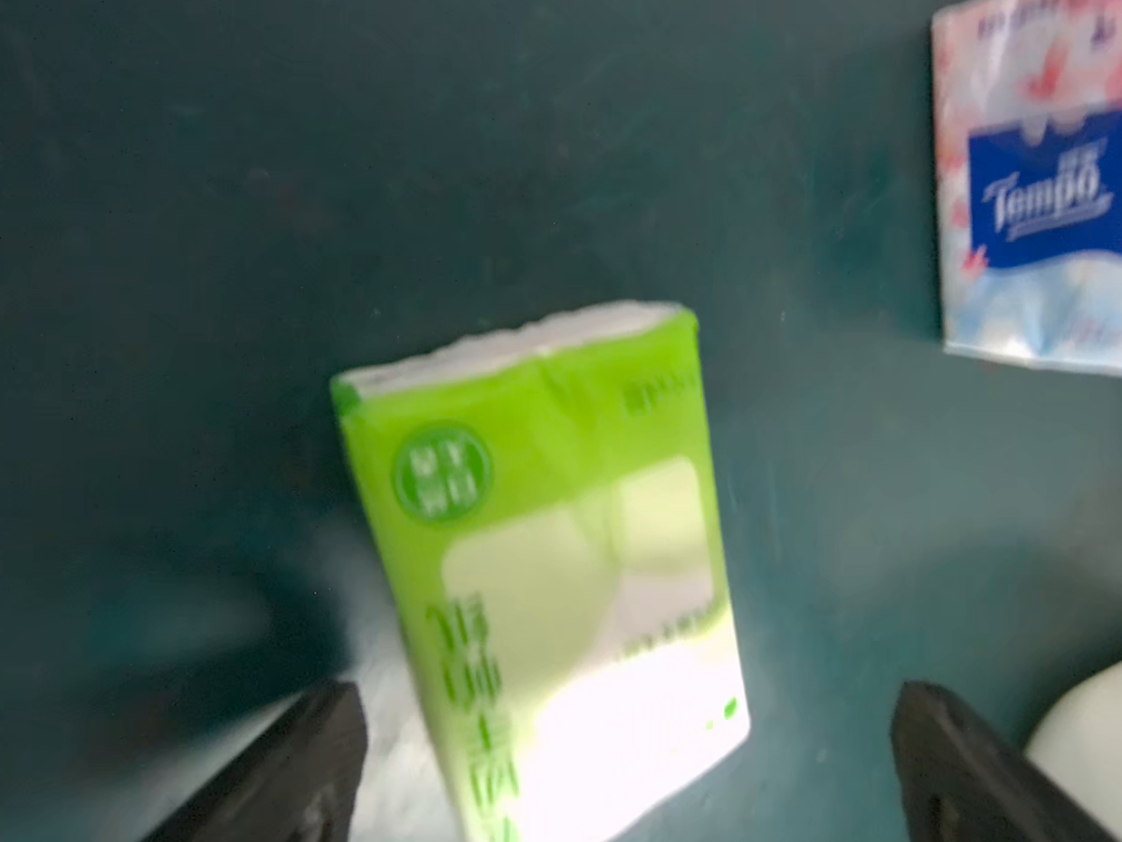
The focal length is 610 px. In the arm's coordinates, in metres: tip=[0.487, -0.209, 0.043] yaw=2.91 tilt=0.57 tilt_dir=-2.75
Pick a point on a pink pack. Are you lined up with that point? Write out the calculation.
Pink pack: pixel (1090, 169)
Spot straight below the gripper: (634, 724)
Offset right in the image ≈ 0.091 m
Offset up in the image ≈ 0.083 m
Image right, in the arm's axes = (cos(yaw), sin(yaw)) = (cos(2.91), sin(2.91)) = (-0.973, 0.230)
Image up, in the arm's axes = (-sin(yaw), cos(yaw)) = (-0.230, -0.973)
Move = offset right * image right + offset up * image up = 0.091 * (-0.973, 0.230) + 0.083 * (-0.230, -0.973) = (-0.108, -0.060) m
New position = tip + move = (0.487, -0.209) + (-0.108, -0.060) = (0.379, -0.269) m
Length of the move = sqrt((-0.108)^2 + (-0.060)^2) = 0.124 m
Lined up (within 0.02 m)? 0.124 >= 0.02, so no
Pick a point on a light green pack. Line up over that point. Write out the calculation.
Light green pack: pixel (552, 586)
Spot straight below the gripper: (634, 724)
Offset right in the image ≈ -0.014 m
Offset up in the image ≈ 0.025 m
Image right, in the arm's axes = (cos(yaw), sin(yaw)) = (cos(2.91), sin(2.91)) = (-0.973, 0.230)
Image up, in the arm's axes = (-sin(yaw), cos(yaw)) = (-0.230, -0.973)
Move = offset right * image right + offset up * image up = -0.014 * (-0.973, 0.230) + 0.025 * (-0.230, -0.973) = (0.008, -0.028) m
New position = tip + move = (0.487, -0.209) + (0.008, -0.028) = (0.495, -0.237) m
Length of the move = sqrt(0.008^2 + (-0.028)^2) = 0.029 m
Lined up to begin with (within 0.02 m)? 0.029 >= 0.02, so no
